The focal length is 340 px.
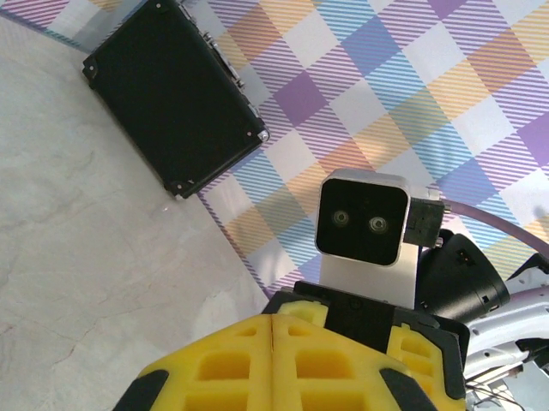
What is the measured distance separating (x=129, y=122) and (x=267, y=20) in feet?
1.213

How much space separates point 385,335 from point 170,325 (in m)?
0.334

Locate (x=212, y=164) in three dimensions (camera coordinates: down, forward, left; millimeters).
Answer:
(-73, 590, 100)

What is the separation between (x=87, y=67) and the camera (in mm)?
583

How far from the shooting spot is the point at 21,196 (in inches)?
13.58

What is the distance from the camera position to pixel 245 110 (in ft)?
1.844

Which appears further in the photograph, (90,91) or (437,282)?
(90,91)

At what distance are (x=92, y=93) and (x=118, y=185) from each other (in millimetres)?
214

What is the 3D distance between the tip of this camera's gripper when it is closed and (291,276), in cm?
70.2

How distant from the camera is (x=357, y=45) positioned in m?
0.689

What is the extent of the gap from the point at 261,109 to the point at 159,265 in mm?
425

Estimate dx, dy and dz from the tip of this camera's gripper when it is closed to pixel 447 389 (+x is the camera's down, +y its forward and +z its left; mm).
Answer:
(27, 20, -59)

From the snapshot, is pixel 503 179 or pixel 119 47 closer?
pixel 119 47

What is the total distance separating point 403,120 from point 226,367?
71.6cm

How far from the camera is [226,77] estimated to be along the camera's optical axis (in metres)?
0.557

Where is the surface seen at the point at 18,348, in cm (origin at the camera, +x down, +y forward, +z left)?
(11.1, 26.2, 19.7)

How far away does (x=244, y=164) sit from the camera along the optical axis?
2.524 ft

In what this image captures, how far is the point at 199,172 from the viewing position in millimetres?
597

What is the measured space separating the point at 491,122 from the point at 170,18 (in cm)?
63.0

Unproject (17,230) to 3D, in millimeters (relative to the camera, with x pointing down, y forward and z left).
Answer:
(23, 319, 242)

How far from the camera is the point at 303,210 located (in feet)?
2.484

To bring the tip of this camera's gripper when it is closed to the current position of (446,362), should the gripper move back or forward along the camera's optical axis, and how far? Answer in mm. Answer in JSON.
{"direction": "forward", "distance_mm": 32}

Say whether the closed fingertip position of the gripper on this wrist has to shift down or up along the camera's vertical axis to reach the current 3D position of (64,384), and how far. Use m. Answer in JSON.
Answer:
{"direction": "down", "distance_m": 0.112}

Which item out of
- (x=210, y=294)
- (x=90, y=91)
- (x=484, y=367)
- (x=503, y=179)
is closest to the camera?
(x=484, y=367)

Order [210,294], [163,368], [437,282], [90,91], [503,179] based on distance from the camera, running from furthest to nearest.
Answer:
1. [503,179]
2. [90,91]
3. [210,294]
4. [437,282]
5. [163,368]

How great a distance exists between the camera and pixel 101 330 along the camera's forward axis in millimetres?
334

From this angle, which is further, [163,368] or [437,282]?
[437,282]
